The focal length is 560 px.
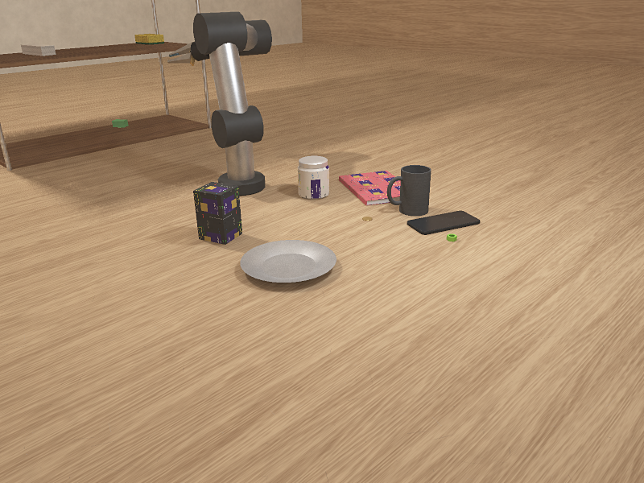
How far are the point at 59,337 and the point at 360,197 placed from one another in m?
0.808

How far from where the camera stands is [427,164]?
1738mm

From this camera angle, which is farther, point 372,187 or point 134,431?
point 372,187

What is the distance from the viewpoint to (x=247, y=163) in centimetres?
150.0

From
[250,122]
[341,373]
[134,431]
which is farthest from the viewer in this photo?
[250,122]

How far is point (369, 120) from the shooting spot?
233.0cm

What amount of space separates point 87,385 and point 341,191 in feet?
2.925

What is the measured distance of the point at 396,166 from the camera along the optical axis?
5.669 ft

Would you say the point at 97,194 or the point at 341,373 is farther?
the point at 97,194

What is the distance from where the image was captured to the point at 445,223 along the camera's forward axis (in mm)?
1284

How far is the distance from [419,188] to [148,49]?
1.226 metres

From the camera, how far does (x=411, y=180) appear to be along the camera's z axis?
1.315 meters

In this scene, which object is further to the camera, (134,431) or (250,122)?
(250,122)

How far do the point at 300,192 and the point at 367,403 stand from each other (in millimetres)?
812

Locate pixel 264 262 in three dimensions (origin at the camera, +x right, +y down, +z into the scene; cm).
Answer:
(-11.6, 4.2, 112.8)

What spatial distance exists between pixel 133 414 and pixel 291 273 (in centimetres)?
42.9

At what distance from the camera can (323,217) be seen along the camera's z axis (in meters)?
1.351

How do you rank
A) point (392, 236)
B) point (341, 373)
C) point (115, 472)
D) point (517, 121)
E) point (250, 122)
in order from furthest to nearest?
point (517, 121) > point (250, 122) > point (392, 236) > point (341, 373) > point (115, 472)

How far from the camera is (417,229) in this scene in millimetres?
1260

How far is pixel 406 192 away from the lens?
133.5 cm

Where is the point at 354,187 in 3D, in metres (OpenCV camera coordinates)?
(0.088, -0.145, 1.507)

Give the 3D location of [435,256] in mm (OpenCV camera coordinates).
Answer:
(233, 31, 1147)

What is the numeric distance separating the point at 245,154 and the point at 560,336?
0.923 metres
